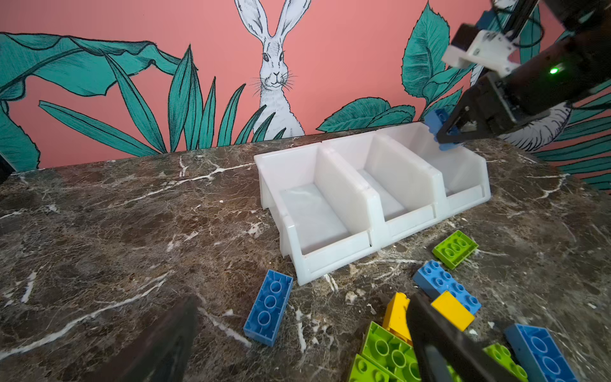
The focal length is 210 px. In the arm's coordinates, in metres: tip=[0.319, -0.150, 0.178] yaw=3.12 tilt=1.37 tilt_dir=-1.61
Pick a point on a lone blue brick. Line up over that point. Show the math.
Lone blue brick: pixel (268, 307)
Spot straight below the gripper: below the picture
Gap right in the picture ≈ -0.022 m
Gap up in the picture ≈ 0.062 m
Picture right, in the arm's axes = (cos(yaw), sin(yaw)) = (cos(3.12), sin(3.12)) = (-1.000, 0.022)
Picture up, in the arm's axes = (-sin(yaw), cos(yaw)) = (-0.022, -1.000)
Move = gap right × picture right + gap up × picture up = -0.022 × (-1.000, 0.022) + 0.062 × (-0.022, -1.000) = (0.021, -0.062) m
Target = tip + move = (0.319, -0.150) + (0.021, -0.062) = (0.340, -0.212) m
Length of the move = √(0.021² + (-0.062)²) = 0.065 m
Lined up to begin with (within 0.02 m)? 0.065 ≥ 0.02, so no
